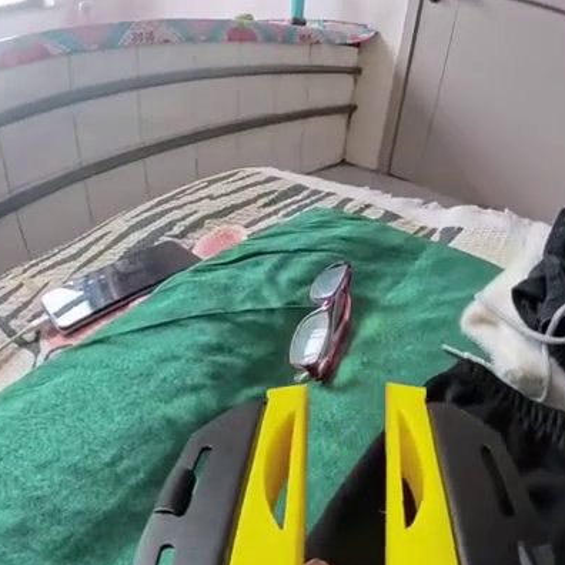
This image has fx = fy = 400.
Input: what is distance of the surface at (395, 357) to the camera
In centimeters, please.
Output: 37cm
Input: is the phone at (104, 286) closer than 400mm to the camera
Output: no
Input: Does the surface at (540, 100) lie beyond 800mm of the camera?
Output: yes
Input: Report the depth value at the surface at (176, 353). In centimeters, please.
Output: 36cm
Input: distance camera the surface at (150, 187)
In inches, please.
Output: 57in
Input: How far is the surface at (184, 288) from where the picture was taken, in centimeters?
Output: 44cm
